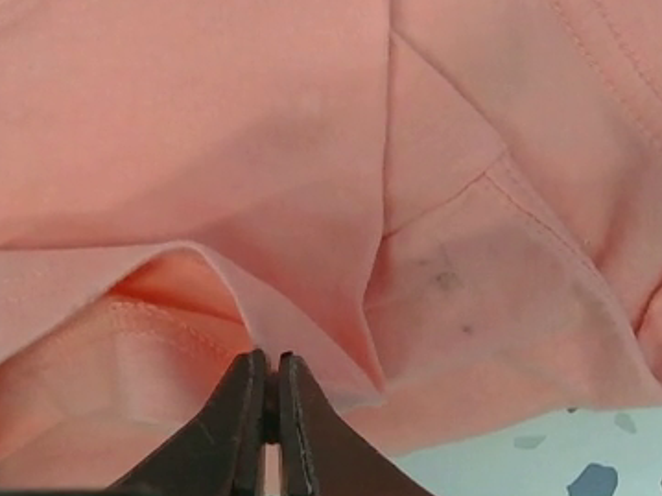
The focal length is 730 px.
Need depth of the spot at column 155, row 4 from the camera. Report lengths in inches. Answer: Estimated at 7.0 inches.
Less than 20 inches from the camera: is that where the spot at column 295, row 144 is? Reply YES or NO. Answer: YES
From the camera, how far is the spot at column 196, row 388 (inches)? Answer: Roughly 7.0 inches.
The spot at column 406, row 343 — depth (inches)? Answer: The camera is 7.1 inches from the spot at column 406, row 343.
